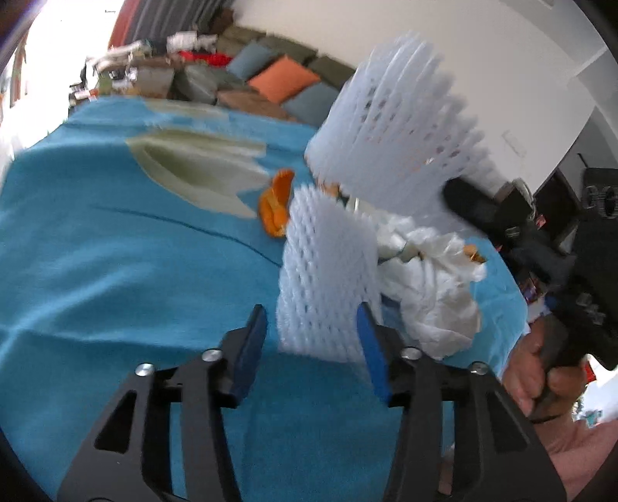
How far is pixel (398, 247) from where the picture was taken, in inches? 8.3 inches
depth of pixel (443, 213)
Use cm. 11.4 centimetres
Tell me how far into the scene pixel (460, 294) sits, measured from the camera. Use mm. 174 millimetres
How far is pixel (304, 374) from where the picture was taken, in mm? 125 millimetres
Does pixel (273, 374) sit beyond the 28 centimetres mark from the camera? No
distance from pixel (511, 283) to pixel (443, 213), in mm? 676 millimetres
